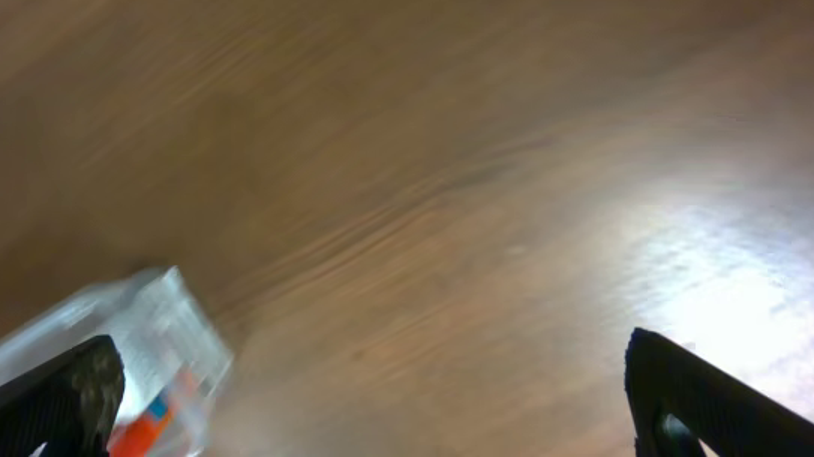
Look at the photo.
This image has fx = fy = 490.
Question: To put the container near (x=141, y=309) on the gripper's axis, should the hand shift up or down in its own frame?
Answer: It's down.

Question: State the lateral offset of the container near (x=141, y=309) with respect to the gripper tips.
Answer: Close to 148 mm left.

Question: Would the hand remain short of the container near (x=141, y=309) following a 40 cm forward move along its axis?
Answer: no

